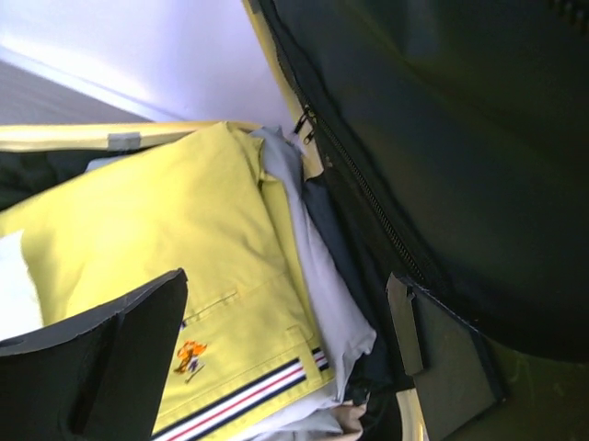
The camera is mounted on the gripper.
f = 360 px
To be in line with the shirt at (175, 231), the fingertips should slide 4.1 in left.
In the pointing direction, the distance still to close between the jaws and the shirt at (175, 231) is 4.4 in.
